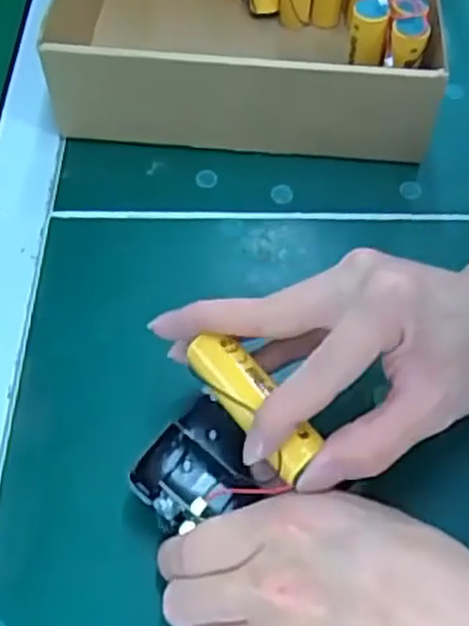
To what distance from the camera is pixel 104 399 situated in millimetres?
384

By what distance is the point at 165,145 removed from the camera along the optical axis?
0.451 m

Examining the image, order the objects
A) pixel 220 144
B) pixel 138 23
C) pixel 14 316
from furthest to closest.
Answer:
pixel 138 23 → pixel 220 144 → pixel 14 316

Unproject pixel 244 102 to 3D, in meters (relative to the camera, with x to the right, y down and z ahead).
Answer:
(0.005, -0.120, 0.410)

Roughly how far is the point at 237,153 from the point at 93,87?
0.315 ft

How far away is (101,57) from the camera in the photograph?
1.281 ft

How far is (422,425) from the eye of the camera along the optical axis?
29.0cm

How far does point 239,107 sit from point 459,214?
0.145 meters

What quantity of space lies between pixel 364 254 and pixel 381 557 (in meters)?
0.111

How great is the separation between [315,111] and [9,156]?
0.184m

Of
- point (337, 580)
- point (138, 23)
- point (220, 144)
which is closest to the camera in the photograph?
point (337, 580)

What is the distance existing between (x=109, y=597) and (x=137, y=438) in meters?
0.070

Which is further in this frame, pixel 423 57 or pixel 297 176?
pixel 297 176

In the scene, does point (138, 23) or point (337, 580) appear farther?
point (138, 23)

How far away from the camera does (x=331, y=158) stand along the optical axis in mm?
450

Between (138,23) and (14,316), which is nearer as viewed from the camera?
(14,316)

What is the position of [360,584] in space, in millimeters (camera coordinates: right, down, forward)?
(44, 92, 272)

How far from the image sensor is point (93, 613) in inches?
13.19

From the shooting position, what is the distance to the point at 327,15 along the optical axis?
49.9cm

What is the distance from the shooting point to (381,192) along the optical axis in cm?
43.9

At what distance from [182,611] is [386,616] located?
0.079 metres

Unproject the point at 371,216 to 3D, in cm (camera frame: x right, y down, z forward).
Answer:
(8.1, -5.7, 43.0)

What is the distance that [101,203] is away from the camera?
1.413 ft
